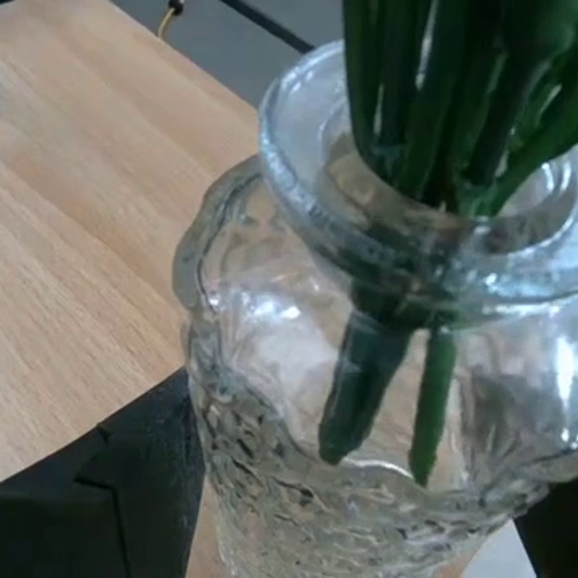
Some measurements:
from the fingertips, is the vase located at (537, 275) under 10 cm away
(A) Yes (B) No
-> (A)
